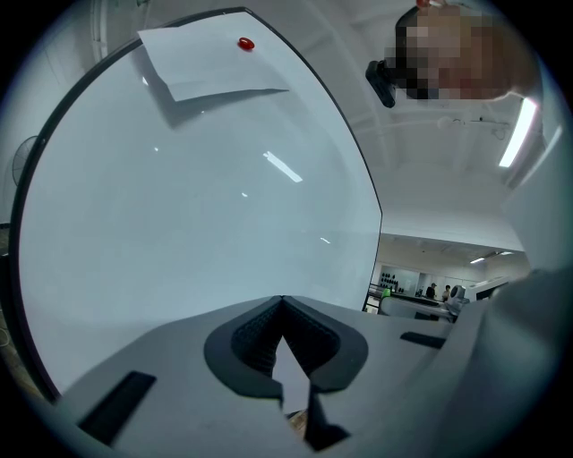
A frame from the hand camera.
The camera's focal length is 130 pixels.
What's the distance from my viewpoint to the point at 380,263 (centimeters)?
Approx. 511.9 centimeters

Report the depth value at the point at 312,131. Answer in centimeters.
Approx. 22.8 centimeters

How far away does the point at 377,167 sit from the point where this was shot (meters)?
Approx. 2.739 meters

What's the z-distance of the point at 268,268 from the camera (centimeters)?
Approx. 17.8 centimeters

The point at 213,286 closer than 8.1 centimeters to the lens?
No

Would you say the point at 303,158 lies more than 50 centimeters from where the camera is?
No

